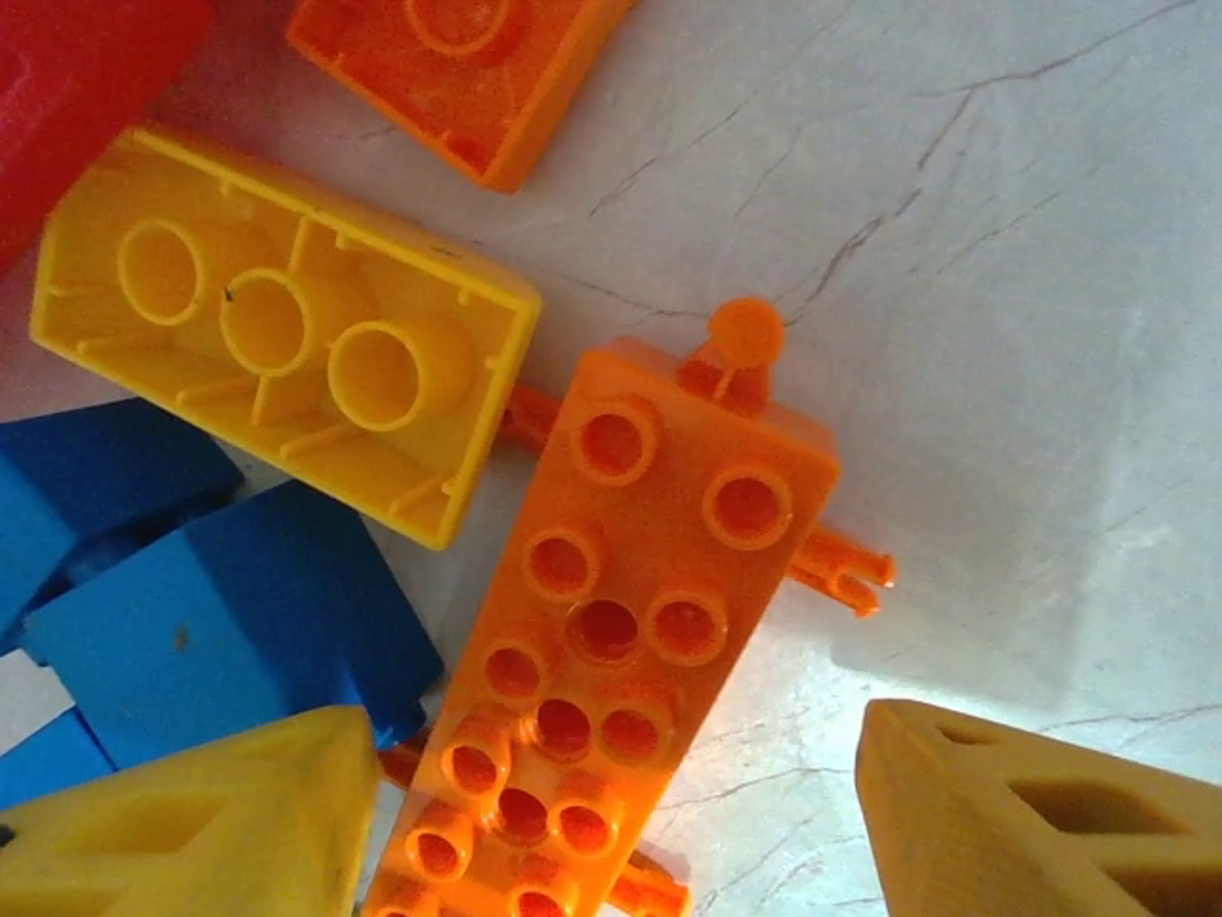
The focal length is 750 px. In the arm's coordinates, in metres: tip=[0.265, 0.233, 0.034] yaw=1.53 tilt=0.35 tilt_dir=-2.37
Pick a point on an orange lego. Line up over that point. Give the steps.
Orange lego: at (640, 575)
Where the gripper would land: (614, 743)
Offset right in the picture ≈ 0.003 m
Offset up in the picture ≈ 0.021 m
Picture right, in the arm's axes = (cos(yaw), sin(yaw)) = (cos(1.53), sin(1.53)) = (0.041, 0.999)
Picture up, in the arm's axes = (-sin(yaw), cos(yaw)) = (-0.999, 0.041)
Move = offset right × picture right + offset up × picture up = 0.003 × (0.041, 0.999) + 0.021 × (-0.999, 0.041) = (-0.021, 0.004) m
New position = tip + move = (0.265, 0.233) + (-0.021, 0.004) = (0.244, 0.237) m
Length of the move = √((-0.021)² + 0.004²) = 0.021 m
Lined up before the move (within 0.02 m)? 0.021 ≥ 0.02, so no
